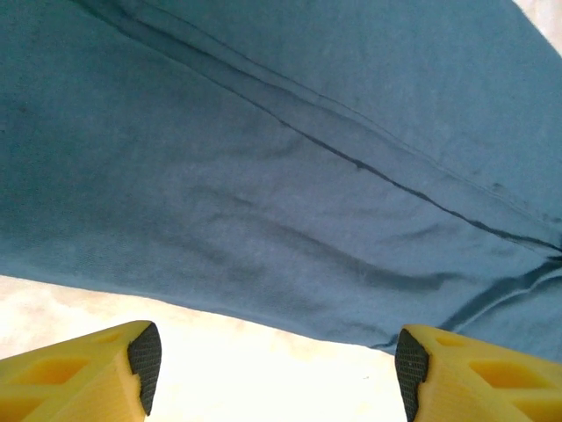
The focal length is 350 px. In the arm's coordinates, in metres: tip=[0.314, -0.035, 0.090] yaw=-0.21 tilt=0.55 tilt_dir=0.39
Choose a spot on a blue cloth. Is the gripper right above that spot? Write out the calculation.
Blue cloth: at (335, 170)
Going straight down, the gripper lands at: (203, 264)
Error right in the picture ≈ 0.071 m
Error up in the picture ≈ 0.043 m
Picture right, in the arm's axes = (cos(yaw), sin(yaw)) = (cos(-0.21), sin(-0.21)) = (0.978, -0.208)
Picture up, in the arm's axes = (-sin(yaw), cos(yaw)) = (0.208, 0.978)
Move = error right × picture right + error up × picture up = 0.071 × (0.978, -0.208) + 0.043 × (0.208, 0.978) = (0.078, 0.027) m
Goal = tip + move = (0.314, -0.035) + (0.078, 0.027) = (0.392, -0.008) m
Distance to move = √(0.078² + 0.027²) = 0.083 m
Lined up (within 0.02 m)? 0.083 ≥ 0.02, so no
